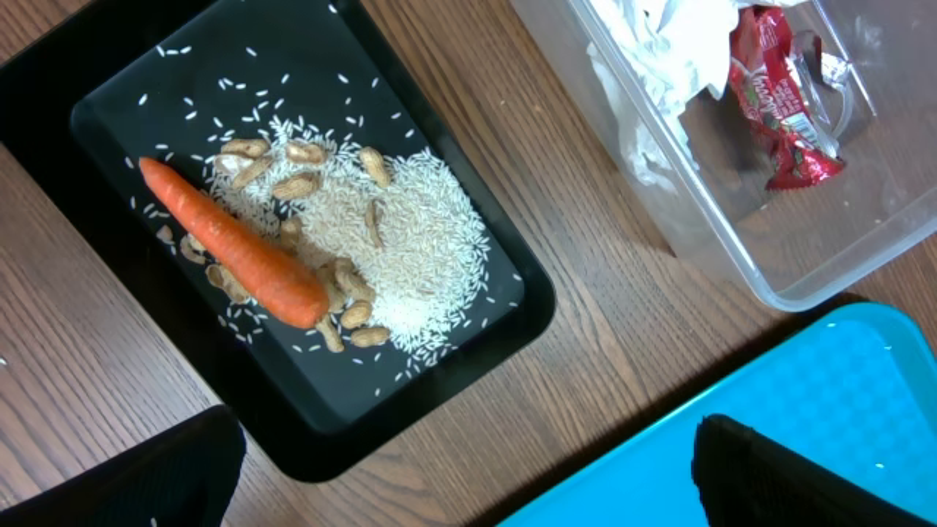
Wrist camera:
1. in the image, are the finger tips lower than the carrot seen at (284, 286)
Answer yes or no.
Yes
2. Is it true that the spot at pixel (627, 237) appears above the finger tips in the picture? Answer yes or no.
Yes
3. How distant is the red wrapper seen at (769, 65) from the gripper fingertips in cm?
Roughly 27 cm
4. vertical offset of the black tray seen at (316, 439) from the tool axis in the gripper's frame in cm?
Down: 16 cm
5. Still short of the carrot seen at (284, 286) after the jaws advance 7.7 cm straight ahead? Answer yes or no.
Yes
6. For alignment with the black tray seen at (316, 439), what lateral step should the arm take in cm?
Left: 10 cm
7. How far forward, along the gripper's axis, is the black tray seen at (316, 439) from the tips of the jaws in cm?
Roughly 15 cm
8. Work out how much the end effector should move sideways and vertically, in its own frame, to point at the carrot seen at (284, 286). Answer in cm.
Left: 10 cm and down: 5 cm
